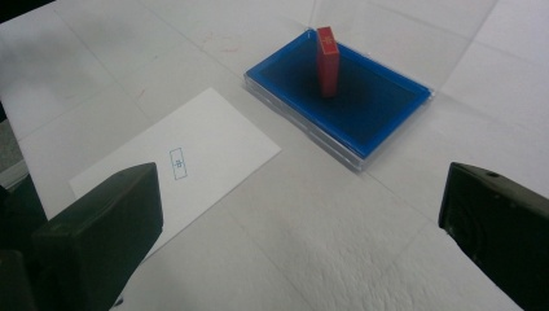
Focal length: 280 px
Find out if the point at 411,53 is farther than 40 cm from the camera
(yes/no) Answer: No
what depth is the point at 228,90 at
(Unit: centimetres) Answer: 26.9 cm
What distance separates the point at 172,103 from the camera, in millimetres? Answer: 270 mm
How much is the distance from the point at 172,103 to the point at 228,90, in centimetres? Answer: 5.5 cm
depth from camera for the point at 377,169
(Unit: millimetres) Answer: 204 mm
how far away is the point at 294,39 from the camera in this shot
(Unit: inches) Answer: 10.7 in
